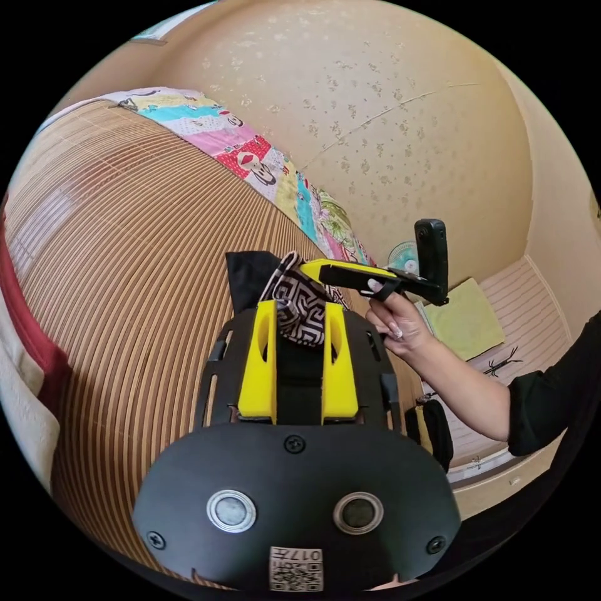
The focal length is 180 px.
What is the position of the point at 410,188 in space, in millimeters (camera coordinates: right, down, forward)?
(793, -879, 992)

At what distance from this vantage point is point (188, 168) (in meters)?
0.248

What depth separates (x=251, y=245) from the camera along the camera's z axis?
31.8 cm

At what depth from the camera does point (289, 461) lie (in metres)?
0.041

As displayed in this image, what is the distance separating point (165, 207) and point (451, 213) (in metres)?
1.891

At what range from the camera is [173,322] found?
6.26 inches

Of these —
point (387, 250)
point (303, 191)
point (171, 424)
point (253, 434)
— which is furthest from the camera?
point (387, 250)

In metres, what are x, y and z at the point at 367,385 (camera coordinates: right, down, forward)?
(0.028, 0.035, 0.070)

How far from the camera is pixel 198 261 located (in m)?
0.211

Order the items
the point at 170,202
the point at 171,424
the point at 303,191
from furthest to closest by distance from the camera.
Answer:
1. the point at 303,191
2. the point at 170,202
3. the point at 171,424

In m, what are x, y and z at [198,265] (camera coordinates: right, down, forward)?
(-0.143, -0.056, 0.210)

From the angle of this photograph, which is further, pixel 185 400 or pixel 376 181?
pixel 376 181

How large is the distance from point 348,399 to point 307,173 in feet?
4.124

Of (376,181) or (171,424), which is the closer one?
(171,424)

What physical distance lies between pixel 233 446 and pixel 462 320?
2.346m

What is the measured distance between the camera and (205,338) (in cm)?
18.2

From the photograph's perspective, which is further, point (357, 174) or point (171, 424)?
point (357, 174)

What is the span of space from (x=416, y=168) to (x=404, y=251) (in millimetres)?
650

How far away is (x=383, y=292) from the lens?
20.5 cm

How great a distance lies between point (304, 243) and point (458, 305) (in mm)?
2102

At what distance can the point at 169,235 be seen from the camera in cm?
18.6

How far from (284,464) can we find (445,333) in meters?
2.282

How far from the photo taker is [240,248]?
11.52 inches
